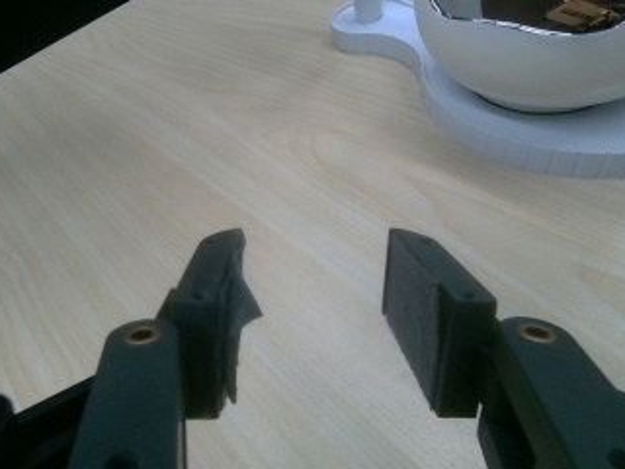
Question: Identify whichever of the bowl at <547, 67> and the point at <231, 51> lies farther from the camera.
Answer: the point at <231, 51>

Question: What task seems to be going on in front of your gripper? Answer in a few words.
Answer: Unclear; the gripper is open and empty

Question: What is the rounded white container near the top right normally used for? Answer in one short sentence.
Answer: A bowl like that is normally used for holding food or other items.

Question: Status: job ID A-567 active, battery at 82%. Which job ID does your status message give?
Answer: The job ID is A-567.

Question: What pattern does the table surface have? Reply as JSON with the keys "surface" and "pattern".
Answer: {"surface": "table", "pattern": "light wood grain"}

